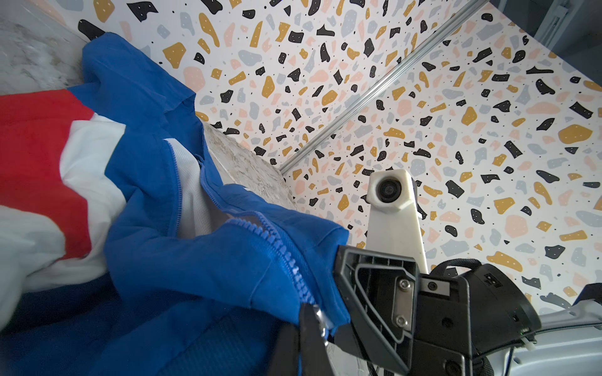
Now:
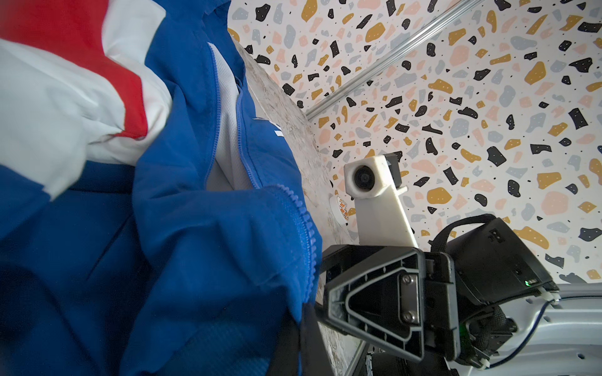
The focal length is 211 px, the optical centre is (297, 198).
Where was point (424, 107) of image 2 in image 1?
[384, 152]
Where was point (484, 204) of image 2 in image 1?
[455, 234]
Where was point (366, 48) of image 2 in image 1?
[324, 110]
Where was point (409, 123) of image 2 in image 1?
[373, 168]
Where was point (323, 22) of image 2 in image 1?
[282, 96]
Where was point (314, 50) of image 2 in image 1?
[277, 118]
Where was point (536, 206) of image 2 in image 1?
[500, 230]
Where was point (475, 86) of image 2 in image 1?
[423, 131]
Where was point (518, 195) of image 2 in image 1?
[482, 222]
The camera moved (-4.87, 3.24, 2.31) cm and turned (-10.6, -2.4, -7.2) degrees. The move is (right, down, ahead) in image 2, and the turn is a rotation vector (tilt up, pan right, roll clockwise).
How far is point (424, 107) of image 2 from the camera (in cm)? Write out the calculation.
Same point in image 1: (384, 152)
Lens distortion: small, but non-square pixels can throw off triangulation
Depth ≈ 72.9 cm
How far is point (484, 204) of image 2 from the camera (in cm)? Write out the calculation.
Same point in image 1: (455, 234)
Lens distortion: small
With the camera's turn undone = (455, 234) rotated by (10.6, 2.4, 7.2) degrees = (462, 215)
Shift in x = 462 - 484 = -22 px
Pixels from centre = 462 - 297 = 165 px
Depth = (focal length × move right - pixels from centre × move ahead) / shift = (211 × (-4.87) - 165 × 2.31) / (-22) = (-1027.57 - 381.15) / (-22) = -1408.72 / (-22) = 64.0 cm
